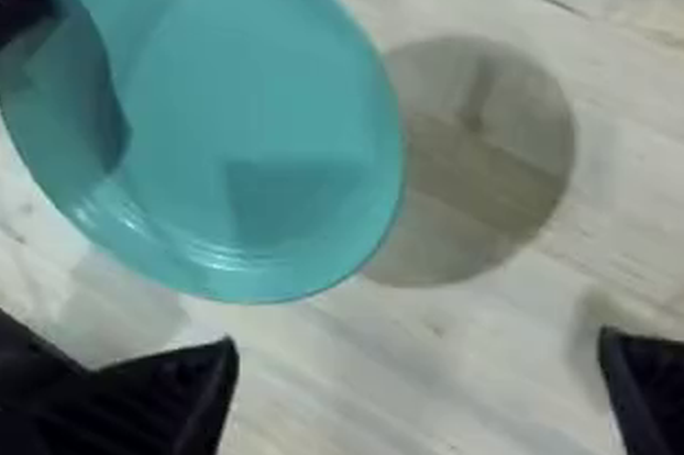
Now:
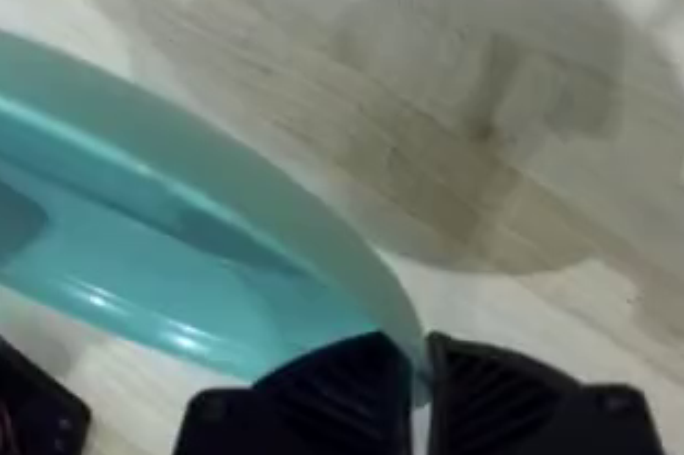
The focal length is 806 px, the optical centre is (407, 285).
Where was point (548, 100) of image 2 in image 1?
[518, 96]
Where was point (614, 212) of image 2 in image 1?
[570, 169]
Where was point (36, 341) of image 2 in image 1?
[99, 353]
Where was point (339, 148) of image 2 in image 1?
hidden
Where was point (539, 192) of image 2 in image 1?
[516, 162]
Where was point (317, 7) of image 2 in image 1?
hidden
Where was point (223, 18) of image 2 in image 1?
hidden
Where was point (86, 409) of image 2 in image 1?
hidden
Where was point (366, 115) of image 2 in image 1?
hidden
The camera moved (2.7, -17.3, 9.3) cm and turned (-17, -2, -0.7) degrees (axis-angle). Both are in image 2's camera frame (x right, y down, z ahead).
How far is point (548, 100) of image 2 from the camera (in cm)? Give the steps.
Match in image 1: (518, 96)
Lens distortion: small
Without the rotation = (518, 96) rotated by (17, 2, 0.7) degrees = (567, -184)
Parallax in y = -184 - 100 = -284 px
Pixels from centre = -184 - 285 = -469 px
Depth = (focal length * move down - pixels from centre * move ahead) / parallax = (806 * (-17.3) - (-469) * 9.3) / (-284) = (-13943.8 - (-4361.7)) / (-284) = -9582.1 / (-284) = 33.7 cm
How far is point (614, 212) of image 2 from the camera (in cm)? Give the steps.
Match in image 1: (570, 169)
Lens distortion: small
Without the rotation = (570, 169) rotated by (17, 2, 0.7) degrees = (620, -94)
Parallax in y = -94 - 212 = -306 px
Pixels from centre = -94 - 285 = -379 px
Depth = (focal length * move down - pixels from centre * move ahead) / parallax = (806 * (-17.3) - (-379) * 9.3) / (-306) = (-13943.8 - (-3524.7)) / (-306) = -10419.1 / (-306) = 34.0 cm
